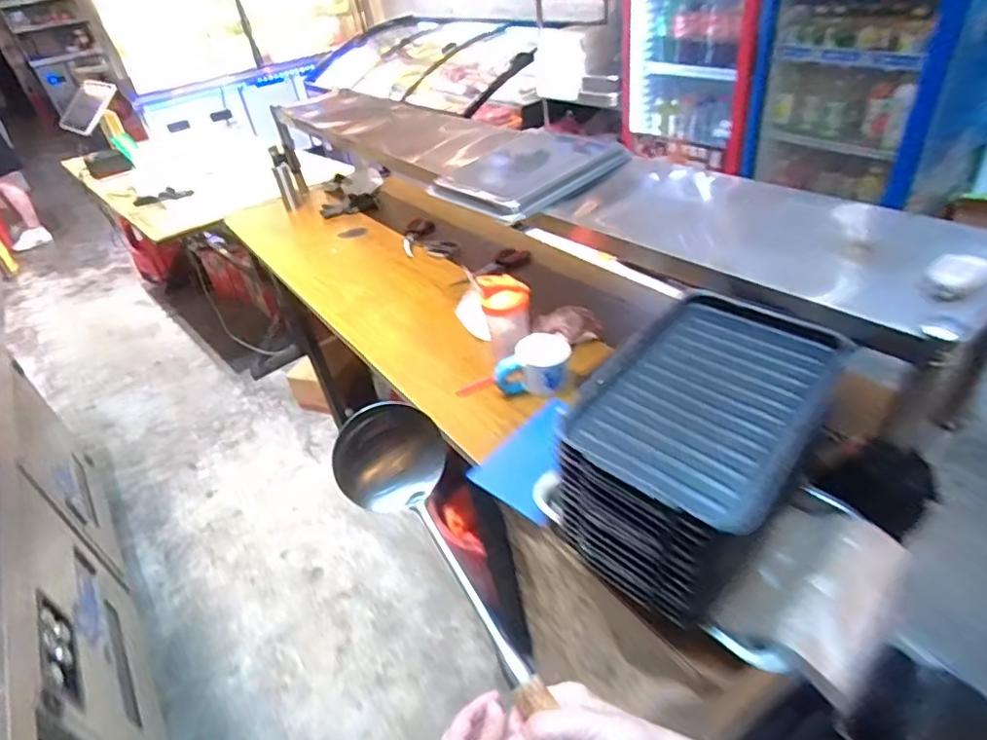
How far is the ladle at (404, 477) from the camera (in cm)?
42.9
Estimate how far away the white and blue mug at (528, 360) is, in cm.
100.7
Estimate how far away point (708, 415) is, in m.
0.583
